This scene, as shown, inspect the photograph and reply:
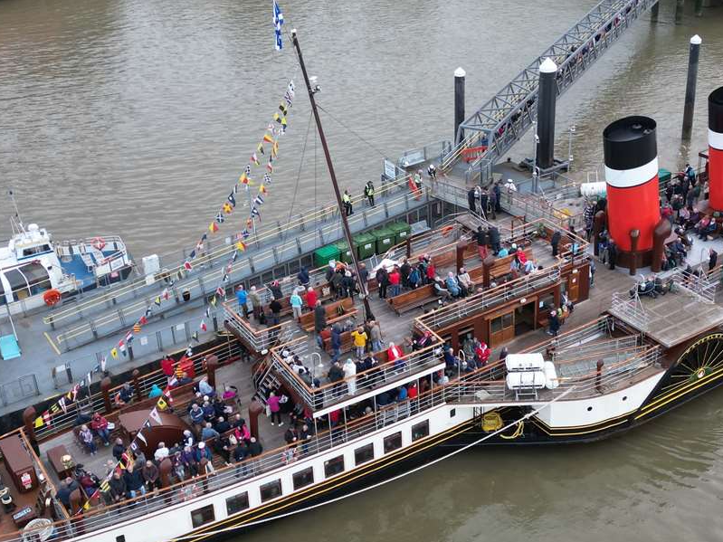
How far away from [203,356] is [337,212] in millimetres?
7615

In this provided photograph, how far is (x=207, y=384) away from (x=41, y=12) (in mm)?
41952

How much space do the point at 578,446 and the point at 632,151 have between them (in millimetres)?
7265

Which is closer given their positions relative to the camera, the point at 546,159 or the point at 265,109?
the point at 546,159

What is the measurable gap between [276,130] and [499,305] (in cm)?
1690

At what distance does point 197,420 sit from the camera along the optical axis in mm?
20621

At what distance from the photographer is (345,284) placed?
76.6 ft

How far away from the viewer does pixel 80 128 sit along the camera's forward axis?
40.2 meters

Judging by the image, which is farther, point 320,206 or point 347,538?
point 320,206

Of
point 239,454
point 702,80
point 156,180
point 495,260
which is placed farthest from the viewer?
point 702,80

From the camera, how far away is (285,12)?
178 feet

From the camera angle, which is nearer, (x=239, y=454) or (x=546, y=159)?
(x=239, y=454)

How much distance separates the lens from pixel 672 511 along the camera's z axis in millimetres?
20612

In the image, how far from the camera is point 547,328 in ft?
77.4

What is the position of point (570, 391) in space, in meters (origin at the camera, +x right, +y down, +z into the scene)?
(4.68, 2.69, 21.45)

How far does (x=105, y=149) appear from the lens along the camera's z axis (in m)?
38.1

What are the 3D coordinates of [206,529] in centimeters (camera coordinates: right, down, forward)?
(-309, 520, 1988)

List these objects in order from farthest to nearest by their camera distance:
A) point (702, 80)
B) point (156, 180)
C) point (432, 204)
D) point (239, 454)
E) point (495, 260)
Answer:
point (702, 80)
point (156, 180)
point (432, 204)
point (495, 260)
point (239, 454)

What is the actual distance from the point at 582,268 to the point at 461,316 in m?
3.79

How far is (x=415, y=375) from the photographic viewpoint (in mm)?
20595

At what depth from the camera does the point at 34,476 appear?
19.6 metres

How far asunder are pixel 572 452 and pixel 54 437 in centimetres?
1153

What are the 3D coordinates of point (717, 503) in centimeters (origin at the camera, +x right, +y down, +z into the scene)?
(771, 504, 2068)
